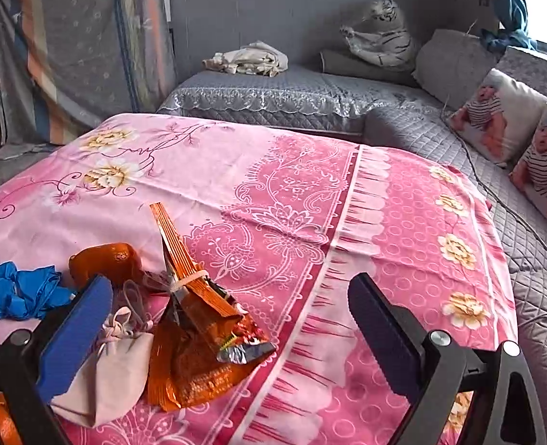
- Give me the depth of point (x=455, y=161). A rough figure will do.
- approximately 80 centimeters
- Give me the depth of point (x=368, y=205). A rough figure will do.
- approximately 34 centimeters
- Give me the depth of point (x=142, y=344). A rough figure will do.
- approximately 17 centimeters
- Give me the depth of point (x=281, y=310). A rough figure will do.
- approximately 23 centimeters
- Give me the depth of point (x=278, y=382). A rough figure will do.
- approximately 18 centimeters
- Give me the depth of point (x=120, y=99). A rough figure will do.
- approximately 166 centimeters
